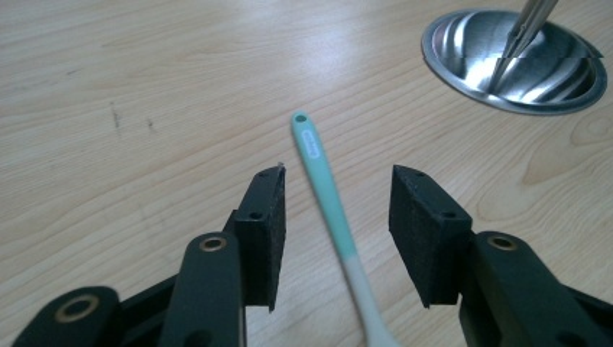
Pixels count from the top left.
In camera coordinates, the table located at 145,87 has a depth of 0.24 metres.
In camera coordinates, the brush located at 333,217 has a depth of 0.17 metres.
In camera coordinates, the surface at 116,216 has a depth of 0.18 metres.
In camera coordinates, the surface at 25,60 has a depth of 0.26 metres.
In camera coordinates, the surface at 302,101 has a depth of 0.23 metres.
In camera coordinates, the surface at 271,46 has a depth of 0.27 metres.
